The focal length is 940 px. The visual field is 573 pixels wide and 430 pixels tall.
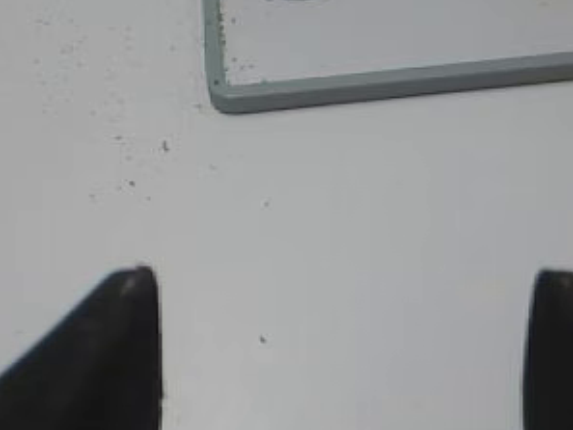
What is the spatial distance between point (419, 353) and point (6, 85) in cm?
22.3

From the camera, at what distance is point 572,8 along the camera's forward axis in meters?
0.43

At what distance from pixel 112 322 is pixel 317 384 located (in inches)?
10.03

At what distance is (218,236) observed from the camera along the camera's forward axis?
15.21 inches

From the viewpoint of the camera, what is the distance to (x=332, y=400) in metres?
0.35

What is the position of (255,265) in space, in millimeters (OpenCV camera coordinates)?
(-12, 19, 378)

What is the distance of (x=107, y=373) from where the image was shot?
0.324ft

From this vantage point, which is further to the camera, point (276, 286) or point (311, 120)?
point (311, 120)

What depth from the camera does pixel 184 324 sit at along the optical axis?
14.48 inches

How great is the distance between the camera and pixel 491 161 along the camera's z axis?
39.5 centimetres

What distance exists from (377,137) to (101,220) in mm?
120

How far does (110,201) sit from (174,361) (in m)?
0.08

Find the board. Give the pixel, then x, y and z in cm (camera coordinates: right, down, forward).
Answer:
(340, 68), at (2.4, -6.5, 41.9)

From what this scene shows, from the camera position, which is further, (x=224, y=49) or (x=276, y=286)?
(x=224, y=49)

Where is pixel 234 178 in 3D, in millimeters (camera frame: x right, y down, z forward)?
(-22, -15, 400)

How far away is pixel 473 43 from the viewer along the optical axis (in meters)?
0.42

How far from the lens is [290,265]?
14.85 inches

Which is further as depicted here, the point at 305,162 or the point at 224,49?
the point at 224,49
